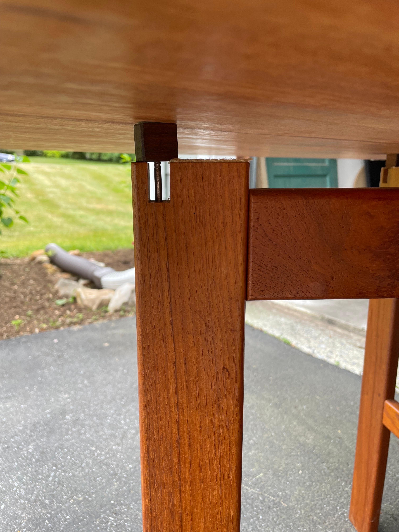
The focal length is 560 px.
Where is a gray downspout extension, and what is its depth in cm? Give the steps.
Pixel: (77, 265)
Edges: (45, 250), (121, 272)
Size in pixels = √((121 - 45)² + (272 - 250)²) = 79 px
Real size ≈ 50.0 cm
Depth = focal length × real size / size in pixels = 560 × 50.0 / 79 = 354.4 cm
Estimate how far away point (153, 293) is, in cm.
128.7
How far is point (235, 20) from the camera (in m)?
1.098
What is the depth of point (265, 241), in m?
1.290
